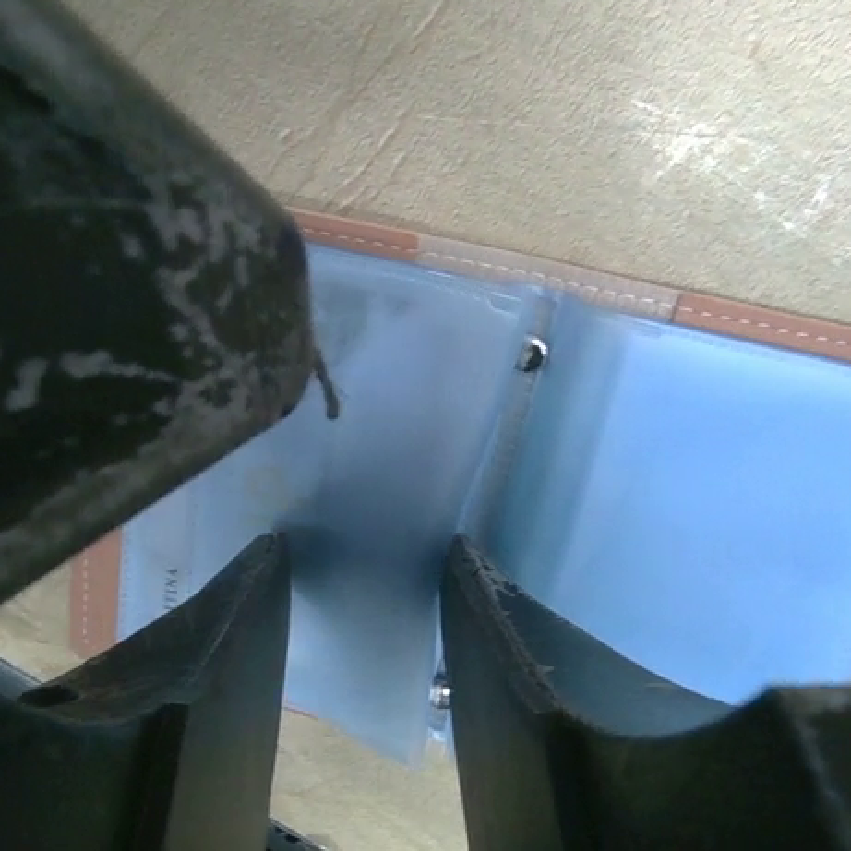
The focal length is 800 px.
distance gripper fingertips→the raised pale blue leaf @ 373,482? It's 0.6 in.
